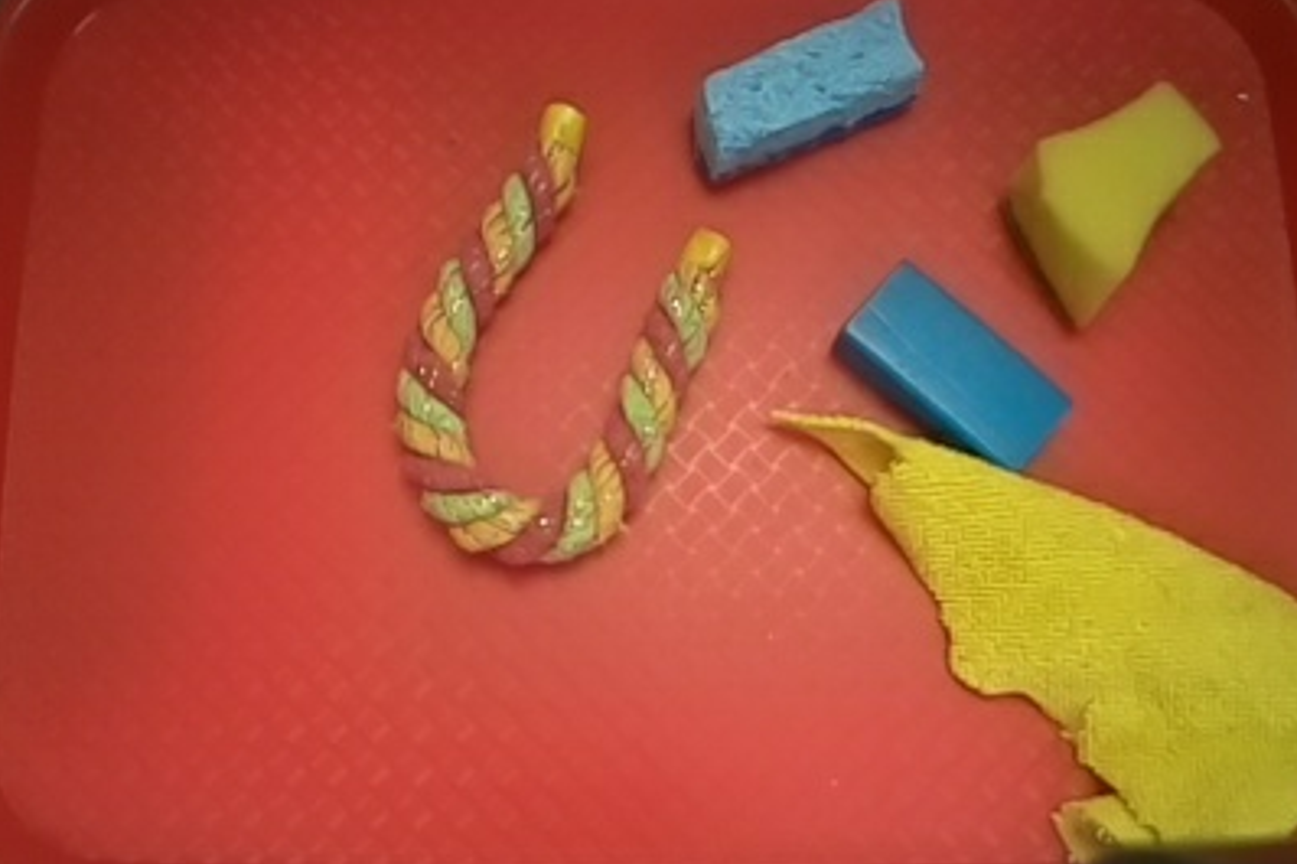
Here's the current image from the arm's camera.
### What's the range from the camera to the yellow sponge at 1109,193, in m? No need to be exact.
around 0.28 metres

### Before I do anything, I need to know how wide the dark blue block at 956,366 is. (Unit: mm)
around 33 millimetres

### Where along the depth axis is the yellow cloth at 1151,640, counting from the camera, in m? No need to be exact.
around 0.27 metres

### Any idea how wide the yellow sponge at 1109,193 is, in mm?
around 37 millimetres

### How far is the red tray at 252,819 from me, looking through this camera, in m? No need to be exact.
around 0.28 metres

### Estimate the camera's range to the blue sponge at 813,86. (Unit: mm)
around 290 millimetres

